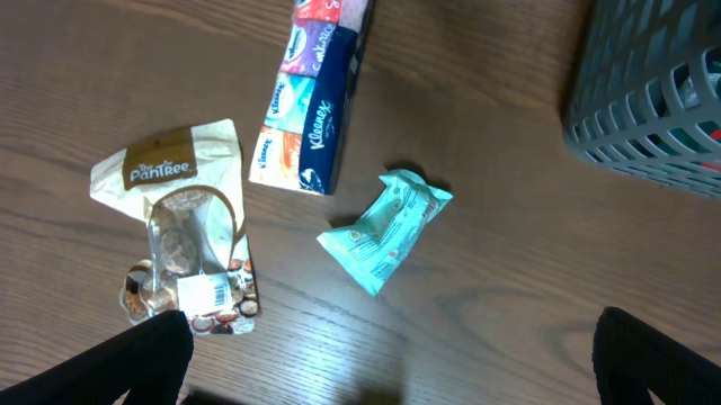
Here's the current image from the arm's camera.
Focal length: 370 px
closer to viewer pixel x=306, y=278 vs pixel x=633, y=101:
pixel x=633, y=101
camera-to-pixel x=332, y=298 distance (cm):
39
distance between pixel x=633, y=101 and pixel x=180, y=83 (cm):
42
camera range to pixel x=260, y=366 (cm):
39
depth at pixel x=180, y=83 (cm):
40
